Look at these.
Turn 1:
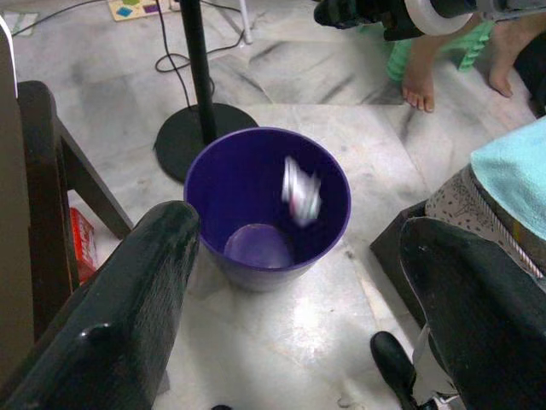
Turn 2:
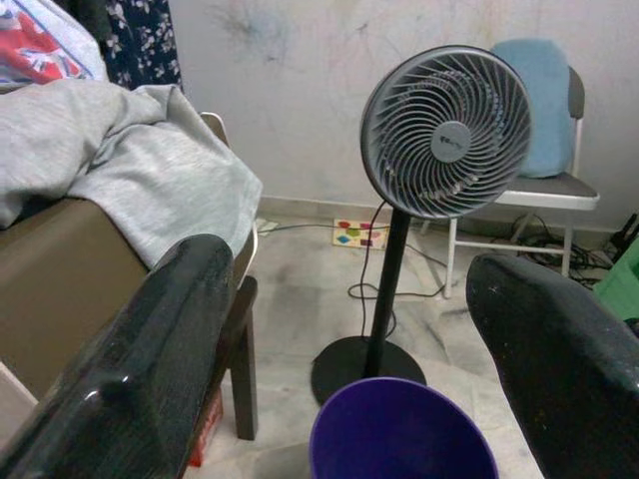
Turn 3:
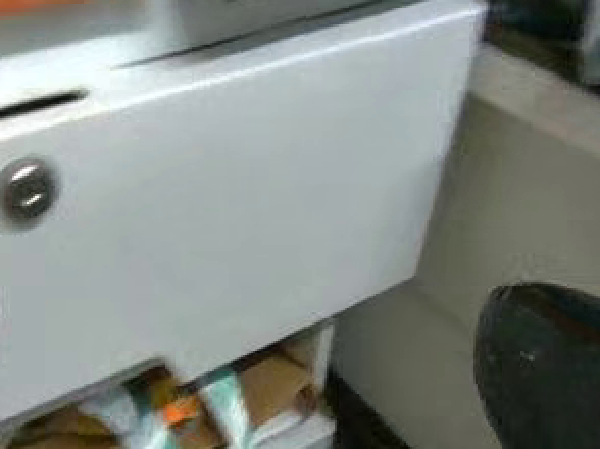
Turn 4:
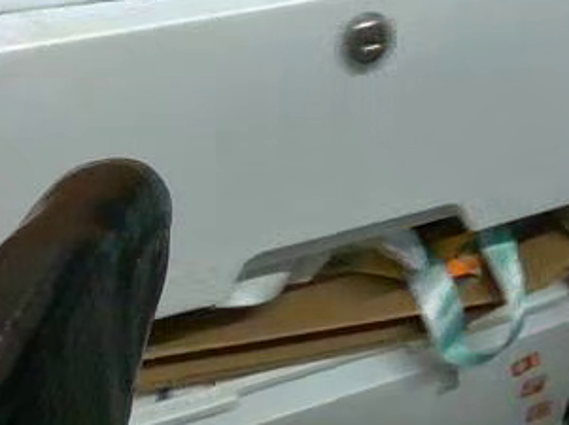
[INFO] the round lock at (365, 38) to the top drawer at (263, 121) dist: 0.052 m
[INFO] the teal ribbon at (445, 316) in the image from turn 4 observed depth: 0.459 m
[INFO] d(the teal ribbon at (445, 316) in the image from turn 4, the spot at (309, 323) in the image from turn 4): 0.083 m
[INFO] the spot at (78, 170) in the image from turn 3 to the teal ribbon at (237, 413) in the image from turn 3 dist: 0.216 m
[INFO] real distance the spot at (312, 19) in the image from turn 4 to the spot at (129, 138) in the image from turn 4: 0.082 m
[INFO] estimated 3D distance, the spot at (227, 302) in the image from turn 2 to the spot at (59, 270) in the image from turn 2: 0.207 m
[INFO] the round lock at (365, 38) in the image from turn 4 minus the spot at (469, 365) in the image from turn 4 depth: -0.180 m
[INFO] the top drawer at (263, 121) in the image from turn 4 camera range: 0.307 m
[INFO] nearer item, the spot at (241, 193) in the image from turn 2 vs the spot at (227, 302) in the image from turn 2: The spot at (227, 302) in the image from turn 2
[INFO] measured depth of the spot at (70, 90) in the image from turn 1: 1.009 m
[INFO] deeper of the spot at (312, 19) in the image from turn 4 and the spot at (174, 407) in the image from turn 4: The spot at (174, 407) in the image from turn 4
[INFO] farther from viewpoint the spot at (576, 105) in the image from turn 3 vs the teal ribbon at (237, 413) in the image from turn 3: The teal ribbon at (237, 413) in the image from turn 3
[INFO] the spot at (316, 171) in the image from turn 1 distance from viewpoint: 0.660 m
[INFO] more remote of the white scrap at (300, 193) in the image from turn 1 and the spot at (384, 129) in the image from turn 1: The spot at (384, 129) in the image from turn 1
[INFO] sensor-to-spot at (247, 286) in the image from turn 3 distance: 0.360 m
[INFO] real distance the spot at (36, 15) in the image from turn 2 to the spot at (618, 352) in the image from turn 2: 0.533 m
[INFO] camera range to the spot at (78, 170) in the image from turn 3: 0.265 m
